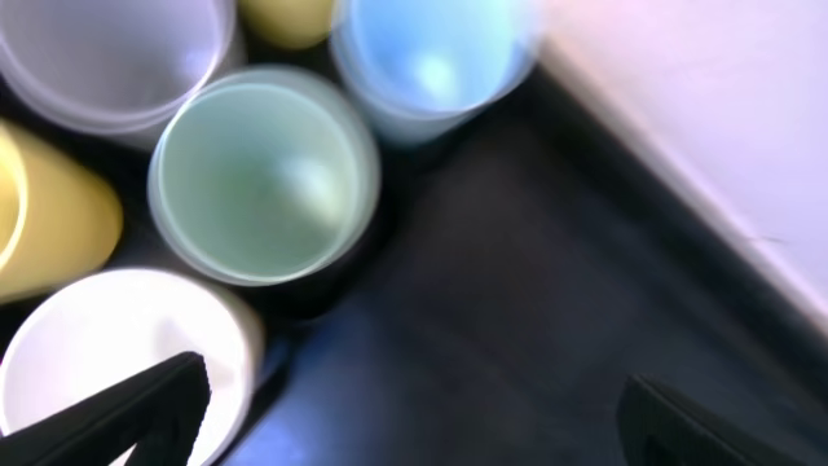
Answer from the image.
If the goal is to get the green cup located at (260,135) farther from the photo's vertical midline, should I tap its left or right side?
Answer:
right
Suppose the image is cut down the middle and the two halves trade places. Would the green cup located at (260,135) then sit in the left-hand half?
Answer:
no
Working up from the photo's lower edge, would the green cup located at (260,135) be met sooner than the light blue cup located at (432,56)?
Answer:
yes
A graduated filter darkens the photo progressively toward its bottom edge. Which of the light blue cup located at (432,56) or the green cup located at (260,135) gets darkened more?
Answer:
the green cup
